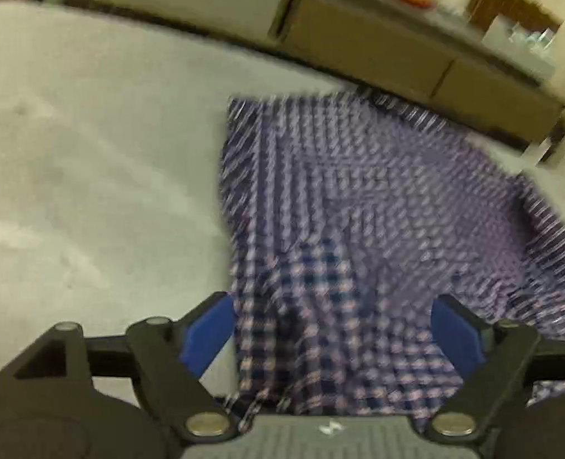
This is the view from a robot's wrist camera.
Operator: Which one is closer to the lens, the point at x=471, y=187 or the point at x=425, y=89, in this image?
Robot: point at x=471, y=187
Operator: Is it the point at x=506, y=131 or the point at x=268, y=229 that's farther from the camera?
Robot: point at x=506, y=131
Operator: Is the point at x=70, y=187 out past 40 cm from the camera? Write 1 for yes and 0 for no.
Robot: 0
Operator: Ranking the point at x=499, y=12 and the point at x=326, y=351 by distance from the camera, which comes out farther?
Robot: point at x=499, y=12
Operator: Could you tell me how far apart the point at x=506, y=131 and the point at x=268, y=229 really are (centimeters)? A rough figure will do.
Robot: 146
